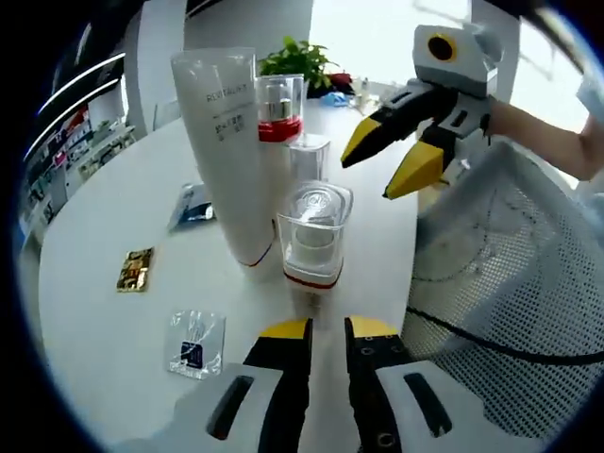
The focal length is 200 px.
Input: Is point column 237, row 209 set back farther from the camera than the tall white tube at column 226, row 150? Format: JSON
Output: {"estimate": true}
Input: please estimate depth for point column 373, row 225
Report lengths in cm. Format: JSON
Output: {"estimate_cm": 24.1}
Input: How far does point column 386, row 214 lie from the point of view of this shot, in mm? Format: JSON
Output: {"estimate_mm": 257}
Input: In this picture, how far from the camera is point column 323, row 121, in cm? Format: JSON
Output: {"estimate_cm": 56.1}
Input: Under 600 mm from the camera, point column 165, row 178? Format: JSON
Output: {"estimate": true}
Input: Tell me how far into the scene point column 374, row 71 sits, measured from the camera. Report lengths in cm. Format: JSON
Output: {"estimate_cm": 152.6}
